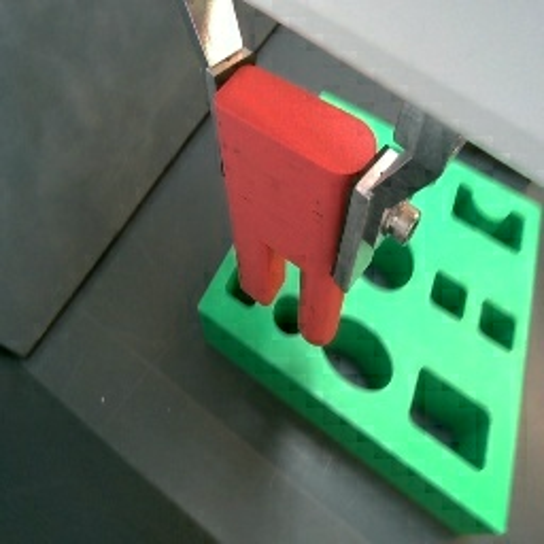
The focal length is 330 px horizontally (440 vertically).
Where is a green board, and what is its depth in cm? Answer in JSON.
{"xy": [419, 379], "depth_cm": 25.4}
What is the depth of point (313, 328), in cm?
18.1
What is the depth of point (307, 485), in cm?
25.2
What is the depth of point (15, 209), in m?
0.269
